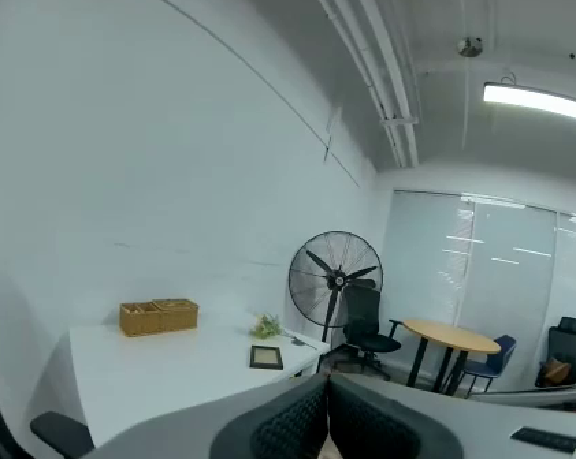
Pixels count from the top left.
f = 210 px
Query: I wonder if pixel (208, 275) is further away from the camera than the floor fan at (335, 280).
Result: no
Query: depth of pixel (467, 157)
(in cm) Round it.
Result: 206 cm
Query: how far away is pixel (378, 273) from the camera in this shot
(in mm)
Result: 1489 mm
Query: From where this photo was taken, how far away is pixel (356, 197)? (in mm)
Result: 2290 mm
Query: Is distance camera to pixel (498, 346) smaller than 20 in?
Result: no
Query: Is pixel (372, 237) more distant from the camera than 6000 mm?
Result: no
